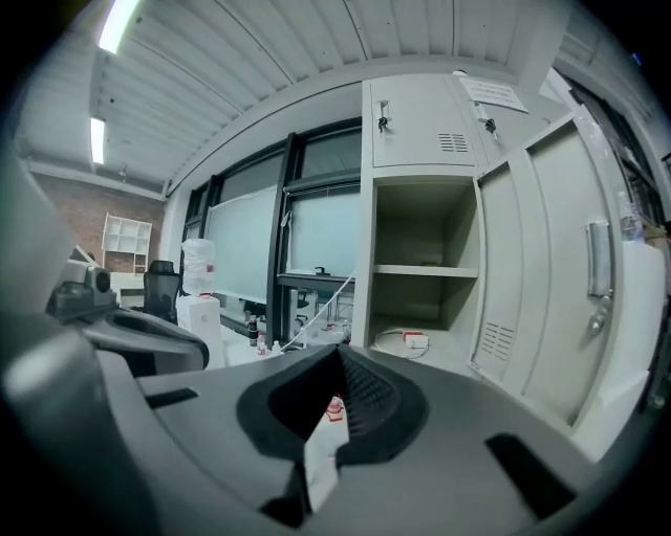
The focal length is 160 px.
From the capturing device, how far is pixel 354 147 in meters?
1.29

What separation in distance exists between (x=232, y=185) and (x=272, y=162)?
0.87 meters

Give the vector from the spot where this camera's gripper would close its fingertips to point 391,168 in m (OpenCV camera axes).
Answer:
(0.137, -0.298, 0.234)

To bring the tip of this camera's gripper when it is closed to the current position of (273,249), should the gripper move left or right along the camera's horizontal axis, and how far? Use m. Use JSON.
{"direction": "left", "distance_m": 0.579}

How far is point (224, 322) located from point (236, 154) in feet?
7.52

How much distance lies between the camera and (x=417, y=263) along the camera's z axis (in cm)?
67.7

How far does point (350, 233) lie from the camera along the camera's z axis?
1185 mm

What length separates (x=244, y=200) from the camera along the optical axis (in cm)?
171.8

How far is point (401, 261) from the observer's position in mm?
707

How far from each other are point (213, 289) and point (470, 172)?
5.471 feet

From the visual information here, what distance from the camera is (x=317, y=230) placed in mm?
1302

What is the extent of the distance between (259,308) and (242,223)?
3.337ft

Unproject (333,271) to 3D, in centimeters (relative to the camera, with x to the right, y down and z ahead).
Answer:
(-3.5, 3.1, 122.3)

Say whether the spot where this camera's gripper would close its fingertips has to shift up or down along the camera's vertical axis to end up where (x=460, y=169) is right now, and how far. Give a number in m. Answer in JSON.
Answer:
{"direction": "up", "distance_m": 0.283}

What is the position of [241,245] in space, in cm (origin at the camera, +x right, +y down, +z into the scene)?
(-112.5, -25.9, 167.0)

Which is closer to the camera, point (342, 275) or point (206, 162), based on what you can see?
point (342, 275)

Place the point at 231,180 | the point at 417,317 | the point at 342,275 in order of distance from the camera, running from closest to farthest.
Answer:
the point at 417,317 < the point at 342,275 < the point at 231,180

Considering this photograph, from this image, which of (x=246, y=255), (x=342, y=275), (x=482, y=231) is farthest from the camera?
(x=246, y=255)

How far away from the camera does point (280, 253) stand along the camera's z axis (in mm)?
1374

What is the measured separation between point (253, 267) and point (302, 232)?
693mm

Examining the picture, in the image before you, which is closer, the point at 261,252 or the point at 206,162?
the point at 261,252

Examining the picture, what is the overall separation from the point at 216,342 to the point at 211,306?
13.13 inches

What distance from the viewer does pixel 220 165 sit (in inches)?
75.00

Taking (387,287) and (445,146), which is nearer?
(445,146)

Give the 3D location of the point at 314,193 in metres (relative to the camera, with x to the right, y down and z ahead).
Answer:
(-0.219, -0.668, 1.332)

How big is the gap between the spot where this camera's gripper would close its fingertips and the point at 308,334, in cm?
152.4

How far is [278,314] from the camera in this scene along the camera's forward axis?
140.7 centimetres
